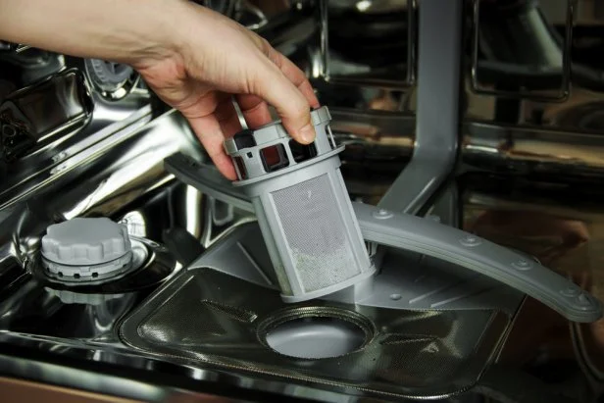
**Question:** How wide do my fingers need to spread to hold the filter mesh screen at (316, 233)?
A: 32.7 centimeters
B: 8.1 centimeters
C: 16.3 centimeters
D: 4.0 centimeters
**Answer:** D

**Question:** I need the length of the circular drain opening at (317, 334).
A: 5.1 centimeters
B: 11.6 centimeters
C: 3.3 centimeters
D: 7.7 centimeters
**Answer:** D

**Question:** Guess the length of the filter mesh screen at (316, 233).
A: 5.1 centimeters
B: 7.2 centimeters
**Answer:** B

